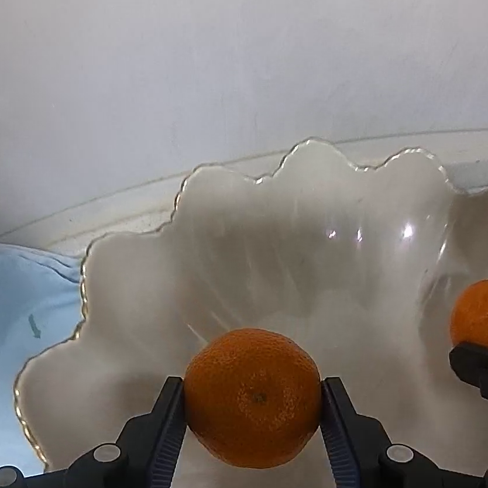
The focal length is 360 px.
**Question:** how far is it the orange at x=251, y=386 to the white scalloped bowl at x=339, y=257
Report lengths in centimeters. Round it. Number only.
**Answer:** 11

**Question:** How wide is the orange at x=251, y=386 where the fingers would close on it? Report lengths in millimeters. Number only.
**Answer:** 40

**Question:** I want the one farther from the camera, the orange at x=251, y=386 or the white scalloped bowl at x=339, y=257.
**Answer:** white scalloped bowl

